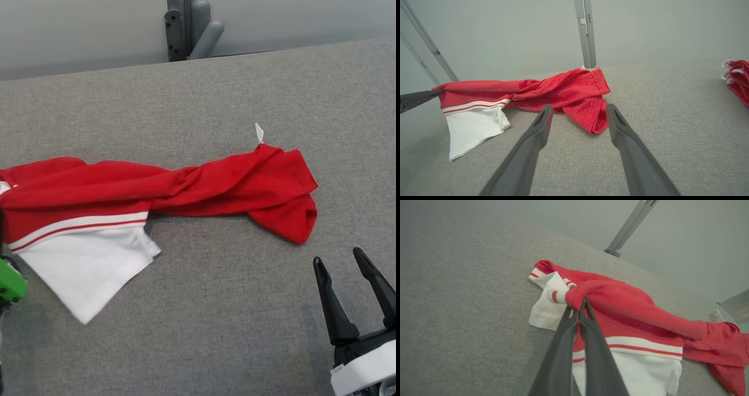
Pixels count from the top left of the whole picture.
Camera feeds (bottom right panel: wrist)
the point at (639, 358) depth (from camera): 160 millimeters
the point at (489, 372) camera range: 116 millimeters
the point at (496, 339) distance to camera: 132 millimeters
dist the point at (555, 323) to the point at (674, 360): 159 millimeters
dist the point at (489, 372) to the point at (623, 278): 271 millimeters
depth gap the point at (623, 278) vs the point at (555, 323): 135 millimeters
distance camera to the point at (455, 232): 192 millimeters
